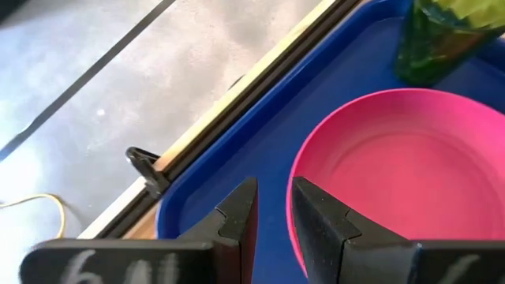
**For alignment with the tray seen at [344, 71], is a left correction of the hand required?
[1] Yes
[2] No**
2

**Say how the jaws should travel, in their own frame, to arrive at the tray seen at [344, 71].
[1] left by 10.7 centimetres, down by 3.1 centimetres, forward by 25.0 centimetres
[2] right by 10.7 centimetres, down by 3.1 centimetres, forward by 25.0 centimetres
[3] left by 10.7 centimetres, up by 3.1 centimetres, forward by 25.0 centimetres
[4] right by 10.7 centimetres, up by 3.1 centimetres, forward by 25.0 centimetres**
4

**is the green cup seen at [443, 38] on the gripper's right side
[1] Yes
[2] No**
1

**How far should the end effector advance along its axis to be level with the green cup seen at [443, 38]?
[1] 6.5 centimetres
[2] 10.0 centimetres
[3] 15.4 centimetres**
3

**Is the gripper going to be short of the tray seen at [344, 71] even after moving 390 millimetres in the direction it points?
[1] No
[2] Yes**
1

